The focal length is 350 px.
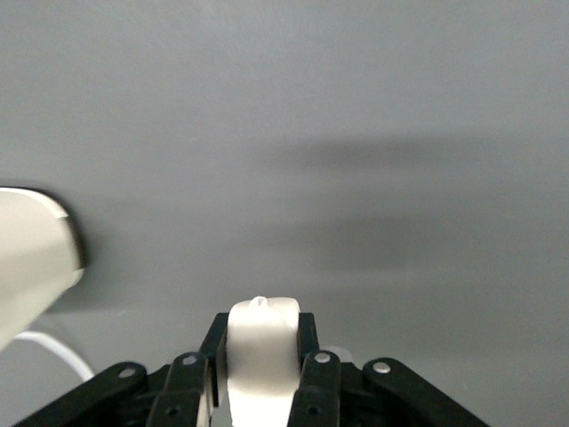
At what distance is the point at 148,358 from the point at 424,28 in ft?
1.735

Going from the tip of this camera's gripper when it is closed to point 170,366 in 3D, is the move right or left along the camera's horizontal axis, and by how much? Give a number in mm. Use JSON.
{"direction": "left", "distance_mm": 31}

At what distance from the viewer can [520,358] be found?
1.566 ft

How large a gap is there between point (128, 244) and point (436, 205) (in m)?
0.365

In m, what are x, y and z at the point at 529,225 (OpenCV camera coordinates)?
(0.282, 0.010, 0.398)

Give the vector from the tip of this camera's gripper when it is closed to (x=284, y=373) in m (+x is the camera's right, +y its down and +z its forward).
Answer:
(0.009, 0.005, -0.017)

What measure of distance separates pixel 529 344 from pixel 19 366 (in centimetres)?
72.6

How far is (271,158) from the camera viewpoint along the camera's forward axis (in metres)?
0.371

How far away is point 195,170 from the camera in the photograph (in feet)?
1.241

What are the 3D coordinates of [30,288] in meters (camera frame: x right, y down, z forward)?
(-0.251, 0.070, 0.334)

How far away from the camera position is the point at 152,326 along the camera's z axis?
467 mm

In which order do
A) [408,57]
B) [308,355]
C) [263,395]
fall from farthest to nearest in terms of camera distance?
[408,57], [263,395], [308,355]

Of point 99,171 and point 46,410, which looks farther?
point 99,171

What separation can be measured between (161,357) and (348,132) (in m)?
0.400

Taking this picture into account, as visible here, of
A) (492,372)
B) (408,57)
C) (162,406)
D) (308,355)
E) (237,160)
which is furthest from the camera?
(492,372)

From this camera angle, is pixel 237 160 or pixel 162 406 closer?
pixel 162 406

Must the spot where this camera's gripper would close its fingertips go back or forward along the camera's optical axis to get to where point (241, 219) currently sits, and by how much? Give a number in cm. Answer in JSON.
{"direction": "forward", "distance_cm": 23.6}

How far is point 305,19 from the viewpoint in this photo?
318mm

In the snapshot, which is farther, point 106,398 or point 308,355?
point 308,355

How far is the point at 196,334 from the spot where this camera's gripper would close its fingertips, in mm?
341

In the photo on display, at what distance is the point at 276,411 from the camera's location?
151mm

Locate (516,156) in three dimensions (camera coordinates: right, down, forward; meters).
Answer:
(0.245, -0.065, 0.366)

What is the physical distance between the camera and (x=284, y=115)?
0.353m

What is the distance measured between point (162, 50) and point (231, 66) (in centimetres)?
6.8

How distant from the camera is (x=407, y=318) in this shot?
0.453 meters

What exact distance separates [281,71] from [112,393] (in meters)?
0.309

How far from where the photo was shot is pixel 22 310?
1.073 feet
